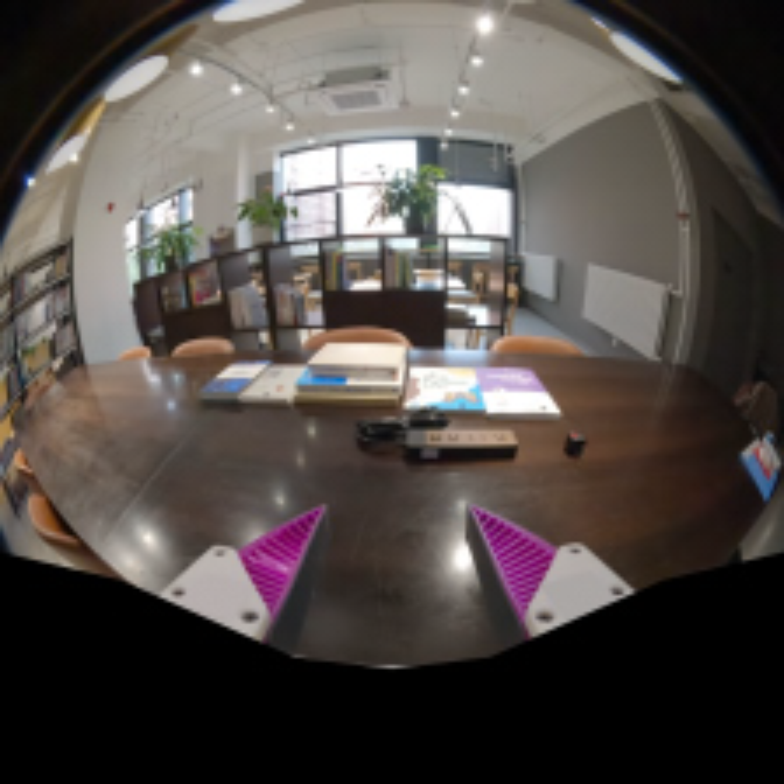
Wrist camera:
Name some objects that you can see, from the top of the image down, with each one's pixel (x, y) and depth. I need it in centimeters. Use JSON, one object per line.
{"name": "green potted plant", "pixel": [411, 197], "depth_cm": 160.7}
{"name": "green potted plant", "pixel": [267, 211], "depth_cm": 181.5}
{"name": "green potted plant", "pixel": [169, 246], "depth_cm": 178.3}
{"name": "white radiator", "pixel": [537, 271], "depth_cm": 449.6}
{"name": "white radiator", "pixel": [624, 306], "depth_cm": 234.1}
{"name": "orange chair", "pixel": [362, 334], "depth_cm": 119.3}
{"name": "orange chair", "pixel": [215, 344], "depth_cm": 125.5}
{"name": "orange chair", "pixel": [509, 344], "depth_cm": 111.3}
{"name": "thick white book", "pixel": [379, 362], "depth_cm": 76.4}
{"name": "blue and white book", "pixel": [232, 379], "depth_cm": 85.7}
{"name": "blue and white book", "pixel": [309, 383], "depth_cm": 76.0}
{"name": "thick white book", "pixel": [278, 386], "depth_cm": 82.3}
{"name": "purple and white book", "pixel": [512, 393], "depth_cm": 75.1}
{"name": "small black cube", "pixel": [575, 442], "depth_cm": 53.4}
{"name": "power strip", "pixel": [421, 446], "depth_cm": 55.6}

